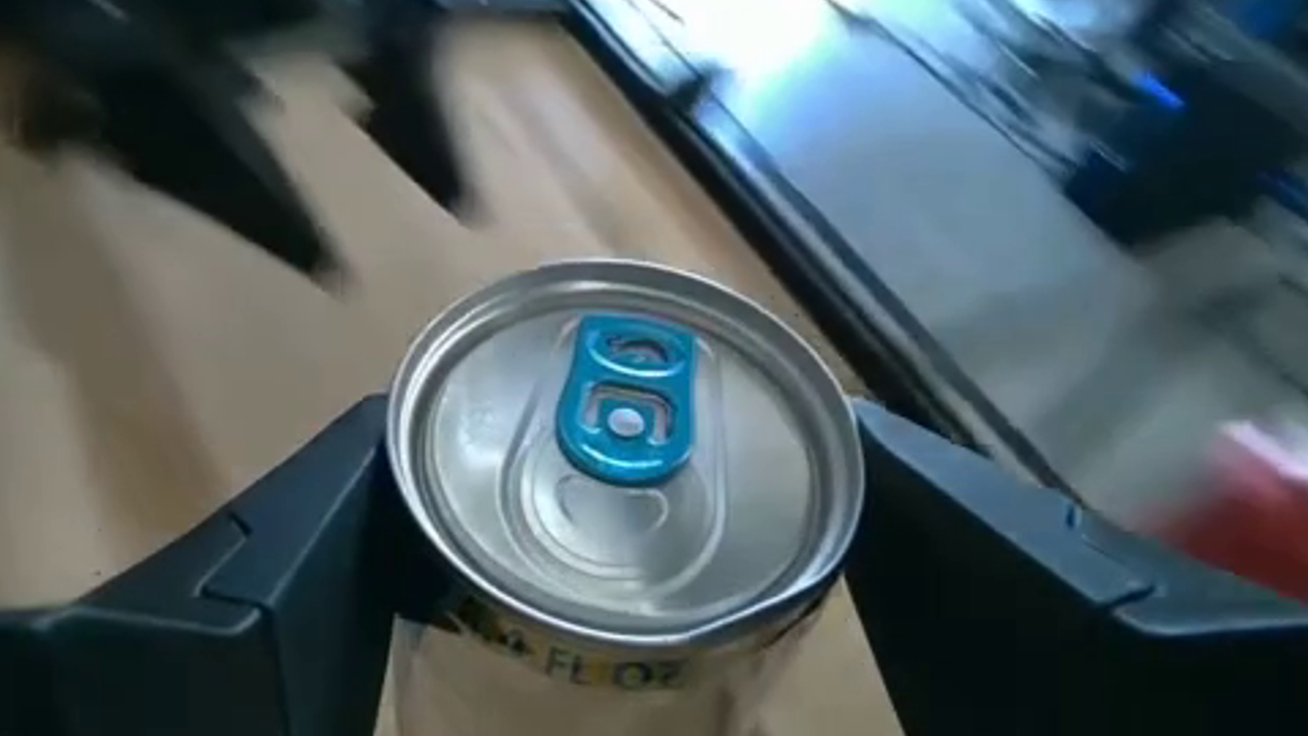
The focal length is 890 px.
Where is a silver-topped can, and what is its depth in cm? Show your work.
Location: (625, 434)
Opposite edges: (412, 516), (857, 516)
Apparent size = 857 - 412 = 445 px
Real size ≈ 4.3 cm
Depth = focal length * real size / apparent size = 890 * 4.3 / 445 = 8.6 cm
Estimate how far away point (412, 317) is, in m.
0.409
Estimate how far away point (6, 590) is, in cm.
27.7
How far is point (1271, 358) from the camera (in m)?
2.375
